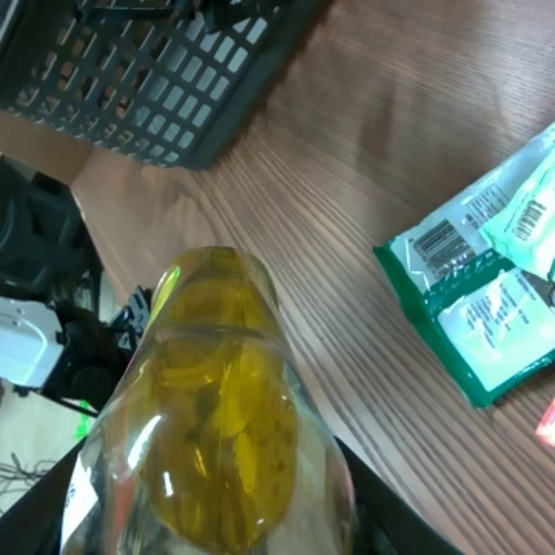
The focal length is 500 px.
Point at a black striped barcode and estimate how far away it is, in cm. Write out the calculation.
Pixel: (443, 248)
Edges: (429, 230), (455, 266)
Apparent span = √((455 − 429)² + (266 − 230)²) = 44 px
Real span ≈ 3.3 cm
Depth = focal length × real span ÷ apparent span = 500 × 3.3 ÷ 44 = 37.5 cm
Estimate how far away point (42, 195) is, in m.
1.85
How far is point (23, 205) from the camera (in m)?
1.79
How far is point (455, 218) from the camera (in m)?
0.36
